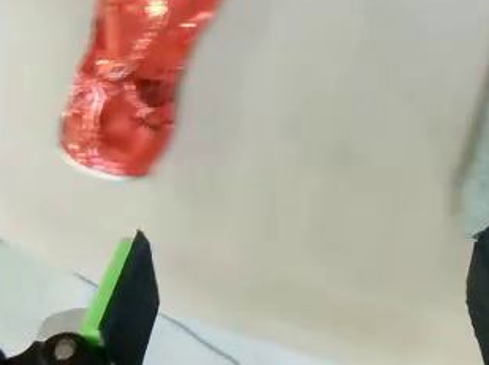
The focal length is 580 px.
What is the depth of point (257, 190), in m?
0.30
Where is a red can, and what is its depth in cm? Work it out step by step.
Location: (146, 67)
Endpoints: (92, 30), (187, 62)
Apparent size = √((187 - 92)² + (62 - 30)²) = 100 px
Actual size ≈ 4.8 cm
Distance = focal length · actual size / apparent size = 580 · 4.8 / 100 = 27.8 cm
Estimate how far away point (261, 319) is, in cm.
31.9
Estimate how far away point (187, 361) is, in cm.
126.9
